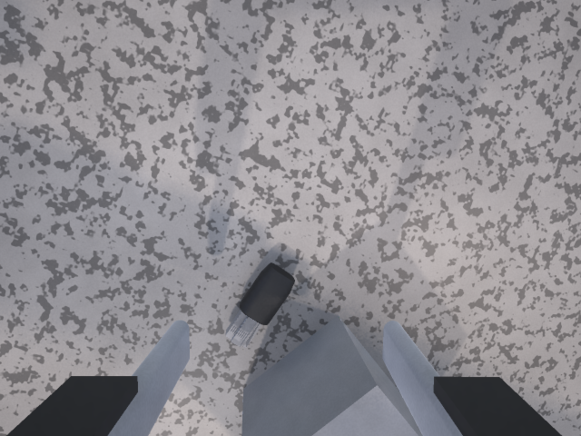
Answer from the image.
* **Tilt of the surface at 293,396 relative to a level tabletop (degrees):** 90°
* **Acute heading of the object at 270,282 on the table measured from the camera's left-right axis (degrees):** 55°
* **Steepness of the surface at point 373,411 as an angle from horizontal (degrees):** 0°
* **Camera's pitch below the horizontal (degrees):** 79°
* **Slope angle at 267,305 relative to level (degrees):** 1°
